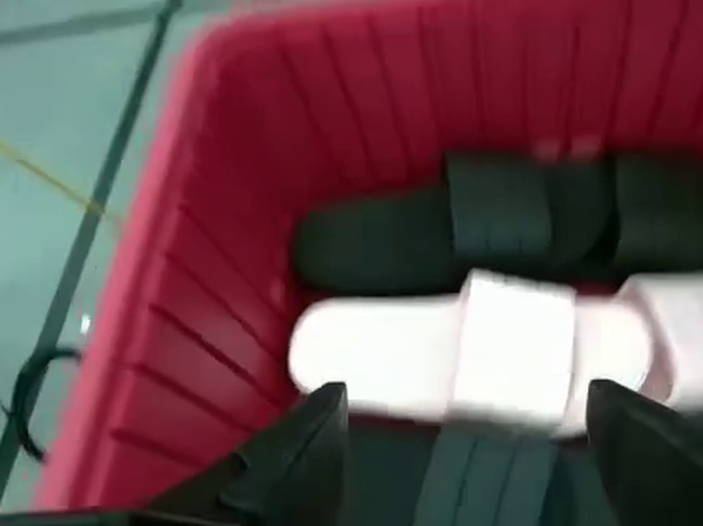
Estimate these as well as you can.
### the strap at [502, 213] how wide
about 0.069 m

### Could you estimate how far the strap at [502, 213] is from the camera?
about 0.379 m

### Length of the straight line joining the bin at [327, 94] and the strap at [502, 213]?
about 0.155 m

